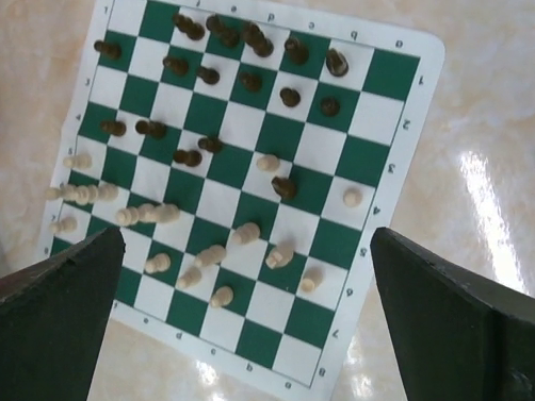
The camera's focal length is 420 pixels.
Pick right or left: which side of the board at (280, 336) is the dark pawn at (110, 49) on in the image?
A) right B) left
B) left
Take the dark pawn at (110, 49) as the reference point: in the frame, is the board at (280, 336) up or down from it?
A) down B) up
A) down
Will moving the gripper forward by 10 centimetres overshoot the dark pawn at (110, 49) at the fingertips?
A) Yes B) No
B) No
